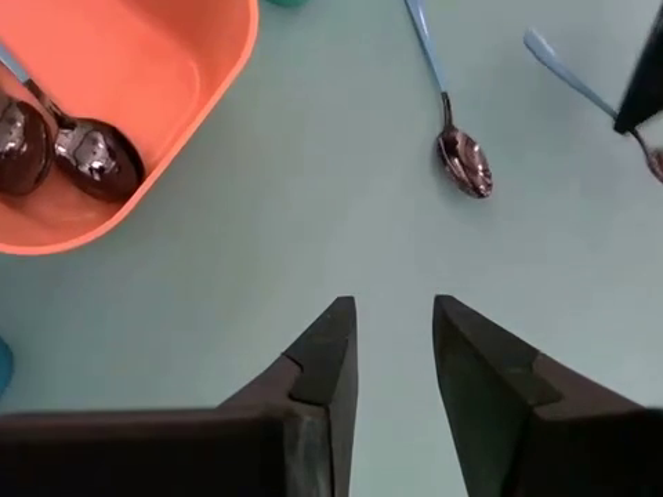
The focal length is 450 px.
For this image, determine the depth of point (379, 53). About 29.0 centimeters
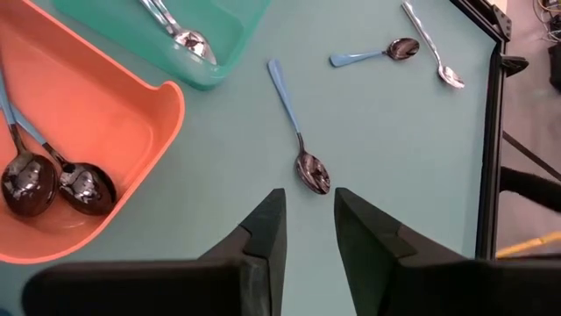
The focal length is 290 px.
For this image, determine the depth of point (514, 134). About 216.0 centimeters
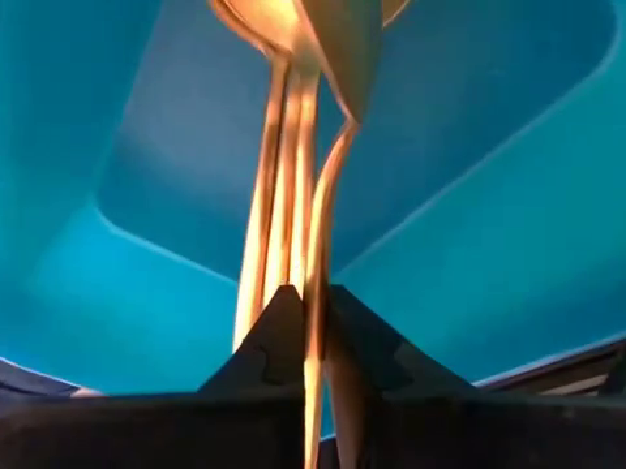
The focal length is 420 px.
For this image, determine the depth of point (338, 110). About 13.5 centimeters
